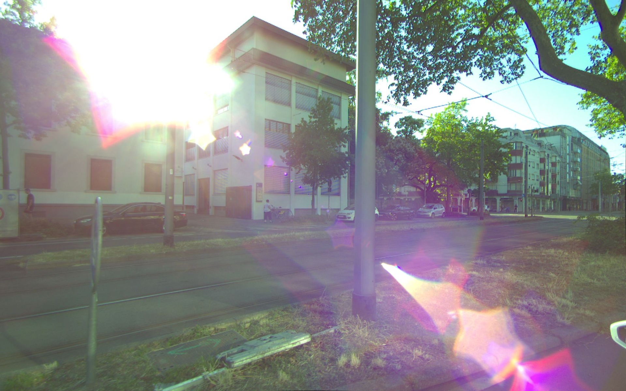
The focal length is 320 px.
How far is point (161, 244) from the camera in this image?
372 inches

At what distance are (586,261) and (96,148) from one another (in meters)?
22.5

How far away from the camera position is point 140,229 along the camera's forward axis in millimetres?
16271

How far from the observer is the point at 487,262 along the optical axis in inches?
277

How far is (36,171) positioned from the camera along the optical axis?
1705 centimetres

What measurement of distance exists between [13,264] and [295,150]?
61.7 feet

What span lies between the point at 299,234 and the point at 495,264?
23.7ft

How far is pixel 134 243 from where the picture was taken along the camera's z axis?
398 inches

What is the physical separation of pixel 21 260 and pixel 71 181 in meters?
12.8

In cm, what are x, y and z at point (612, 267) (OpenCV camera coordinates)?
(589, 132, 635)

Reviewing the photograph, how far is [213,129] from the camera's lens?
31.6 meters

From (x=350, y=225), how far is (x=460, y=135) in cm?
3951

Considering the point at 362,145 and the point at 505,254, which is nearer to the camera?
the point at 362,145

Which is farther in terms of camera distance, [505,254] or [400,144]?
[400,144]

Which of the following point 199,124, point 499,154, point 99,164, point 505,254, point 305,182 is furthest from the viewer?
point 499,154

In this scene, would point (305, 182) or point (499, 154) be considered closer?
point (305, 182)

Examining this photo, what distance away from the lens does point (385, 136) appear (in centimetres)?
3635

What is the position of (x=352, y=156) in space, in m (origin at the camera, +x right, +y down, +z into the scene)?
(0.43, -0.47, 3.75)

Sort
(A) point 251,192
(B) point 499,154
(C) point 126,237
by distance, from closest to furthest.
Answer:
(C) point 126,237 < (A) point 251,192 < (B) point 499,154

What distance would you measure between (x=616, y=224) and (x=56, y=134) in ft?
80.3

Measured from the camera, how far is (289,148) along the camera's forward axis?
79.7ft

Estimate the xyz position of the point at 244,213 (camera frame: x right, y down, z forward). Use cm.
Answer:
(-582, 125, 2634)

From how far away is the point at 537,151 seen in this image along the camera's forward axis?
79.6 m
